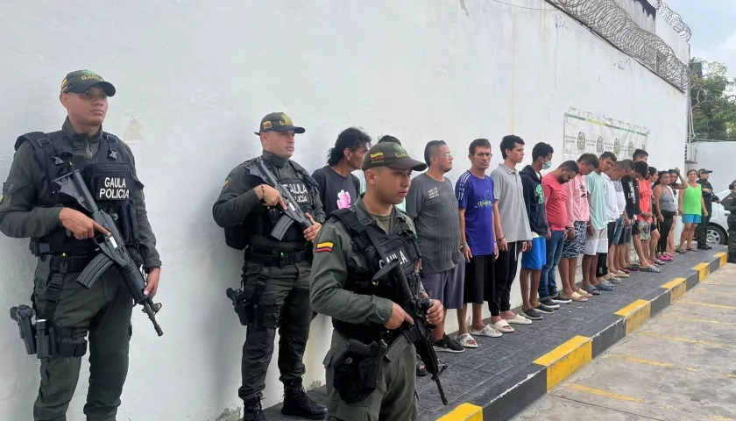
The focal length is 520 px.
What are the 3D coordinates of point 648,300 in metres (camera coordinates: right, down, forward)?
(3.50, 1.12, 6.48)

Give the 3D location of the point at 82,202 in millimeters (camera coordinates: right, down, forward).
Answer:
(-1186, -35, 2162)

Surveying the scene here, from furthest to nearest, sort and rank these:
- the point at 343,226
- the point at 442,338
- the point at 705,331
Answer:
1. the point at 705,331
2. the point at 442,338
3. the point at 343,226

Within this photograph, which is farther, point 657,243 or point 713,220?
point 713,220

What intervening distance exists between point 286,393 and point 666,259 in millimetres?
8889

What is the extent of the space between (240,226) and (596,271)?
5.85 m

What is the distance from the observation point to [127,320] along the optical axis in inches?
93.7

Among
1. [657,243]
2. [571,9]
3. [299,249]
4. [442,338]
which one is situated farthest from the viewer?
[657,243]

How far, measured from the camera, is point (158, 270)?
2449 mm

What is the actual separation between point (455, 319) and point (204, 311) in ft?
9.42

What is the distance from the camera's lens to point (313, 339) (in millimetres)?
3744

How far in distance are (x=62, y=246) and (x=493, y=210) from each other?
3.73 meters

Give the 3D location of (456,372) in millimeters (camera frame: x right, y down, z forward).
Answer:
(678, 1245, 4004)

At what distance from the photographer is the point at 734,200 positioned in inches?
398

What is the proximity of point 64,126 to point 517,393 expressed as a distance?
326cm

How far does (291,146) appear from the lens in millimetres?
3076

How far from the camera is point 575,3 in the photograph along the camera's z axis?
7.37 metres

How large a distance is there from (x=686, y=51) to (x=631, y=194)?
7.97 meters

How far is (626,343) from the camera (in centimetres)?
541

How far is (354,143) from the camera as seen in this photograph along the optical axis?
3506 millimetres

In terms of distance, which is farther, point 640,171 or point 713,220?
point 713,220

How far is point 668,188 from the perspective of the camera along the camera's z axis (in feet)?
32.6

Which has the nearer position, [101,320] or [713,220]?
[101,320]
